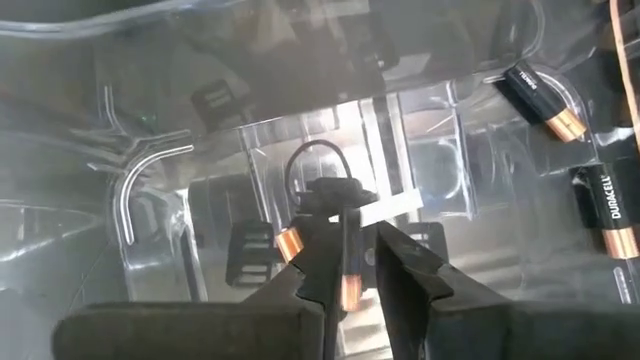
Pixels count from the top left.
How far off is pixel (302, 163) from whoever took this picture? Reply in plain English.
=> The camera is 16.1 cm from pixel (302, 163).
Please tell me the depth of pixel (183, 46) as seen from the camera. Reply in plain English.
=> Estimated at 16.8 cm.
What's the depth of pixel (190, 170) in this frame? Reply in plain English.
=> That's 16.2 cm.
Is the gap between the camera and pixel (61, 275) smaller than 36 cm? Yes or no?
=> yes
So how far is pixel (183, 46) from pixel (190, 170)? Reply in plain English.
=> Roughly 6.5 cm in a straight line.
I'd like to know the distance between pixel (321, 202) and pixel (210, 268). Reply in plain English.
=> Straight line: 6.3 cm.
How far from the camera would you say pixel (46, 314) is? Reply in plain English.
=> It's roughly 15.9 cm from the lens.
